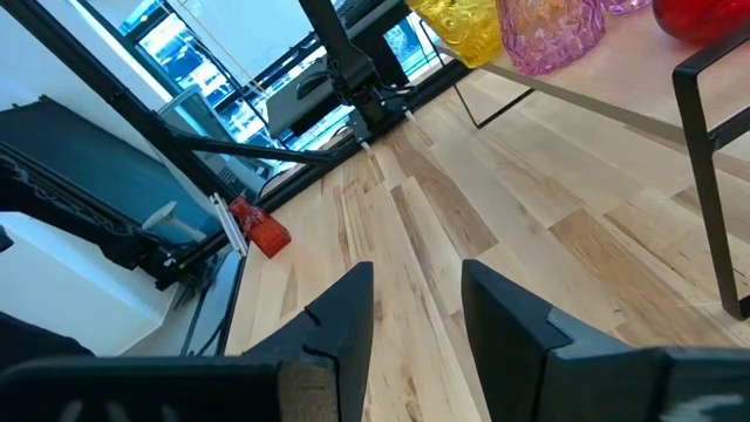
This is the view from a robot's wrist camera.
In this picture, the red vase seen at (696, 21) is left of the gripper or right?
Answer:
right
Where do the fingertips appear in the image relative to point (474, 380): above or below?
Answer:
above
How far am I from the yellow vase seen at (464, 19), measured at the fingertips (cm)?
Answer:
31 centimeters
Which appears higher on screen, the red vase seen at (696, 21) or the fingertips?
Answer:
the red vase seen at (696, 21)
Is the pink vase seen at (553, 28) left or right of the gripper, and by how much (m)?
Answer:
right: 0.11 meters
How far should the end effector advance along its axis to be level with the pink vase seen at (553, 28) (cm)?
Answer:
20 centimeters
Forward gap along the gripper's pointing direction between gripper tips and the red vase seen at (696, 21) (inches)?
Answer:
5 inches
